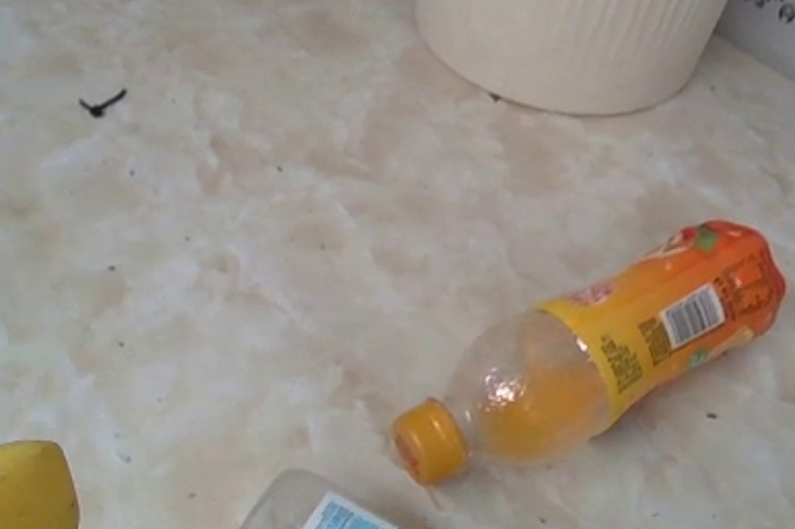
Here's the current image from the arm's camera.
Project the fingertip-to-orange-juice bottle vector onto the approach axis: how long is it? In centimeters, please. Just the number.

19.7

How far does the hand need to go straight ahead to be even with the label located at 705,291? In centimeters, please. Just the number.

24.5

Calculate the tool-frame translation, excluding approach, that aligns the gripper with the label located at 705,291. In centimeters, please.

right by 10.9, down by 13.9

